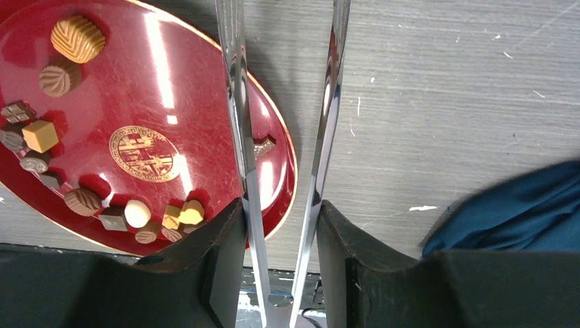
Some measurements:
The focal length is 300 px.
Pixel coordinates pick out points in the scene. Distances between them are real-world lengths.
the point at (223, 254)–the point at (392, 169) distance: 23.8 centimeters
the point at (102, 65) observed depth: 23.4 centimeters
d(the point at (167, 137), the point at (223, 229)): 20.5 centimeters
the point at (223, 229) depth from viewpoint: 9.8 centimeters
camera range to the point at (392, 169): 28.9 centimeters
